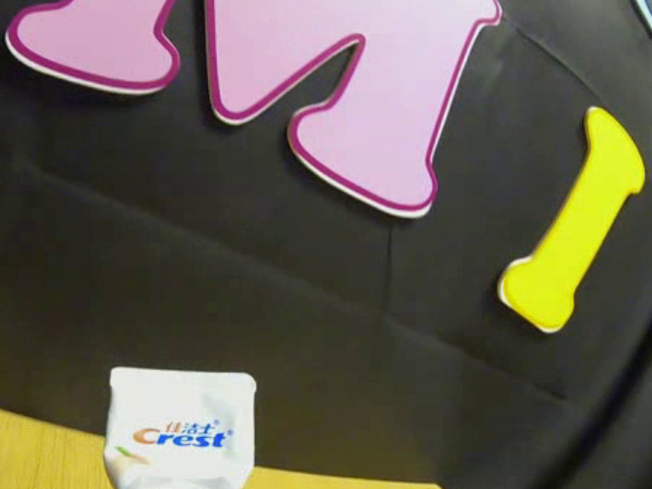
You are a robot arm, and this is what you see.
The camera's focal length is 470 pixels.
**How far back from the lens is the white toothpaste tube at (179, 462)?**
Roughly 4.2 inches

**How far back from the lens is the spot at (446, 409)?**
Roughly 20.4 inches

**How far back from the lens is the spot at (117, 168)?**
Roughly 11.6 inches

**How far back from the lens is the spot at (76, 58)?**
Roughly 10.1 inches

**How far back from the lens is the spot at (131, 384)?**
Roughly 4.8 inches

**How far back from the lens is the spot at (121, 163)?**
Roughly 11.6 inches

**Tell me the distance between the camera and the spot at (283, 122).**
Roughly 13.2 inches

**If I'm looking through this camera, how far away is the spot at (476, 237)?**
Roughly 17.9 inches

